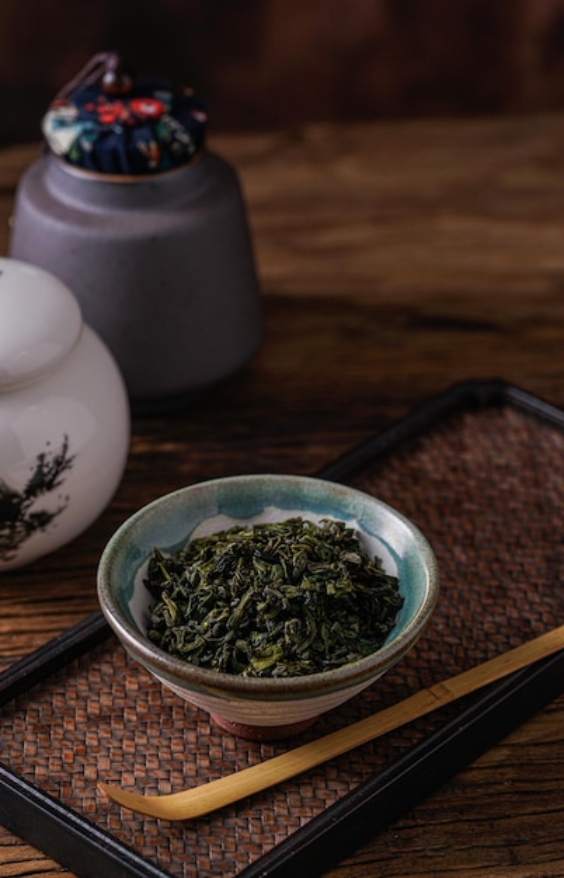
The jar lid at (124, 121) is approximately 5.3 cm in width.
In the depth comparison of the bowl rim at (263, 686) and the jar lid at (124, 121), the closer one is the bowl rim.
Relative to the camera, the ceramic bowl at (253, 508) sits at a depth of 58.8 cm.
The true width of the ceramic bowl at (253, 508) is 9.4 cm.
End to end, the bowl rim at (263, 686) spans about 8.6 cm.
From the viewpoint of this photo, the grey ceramic jar at (150, 268) is 67.3 cm away.
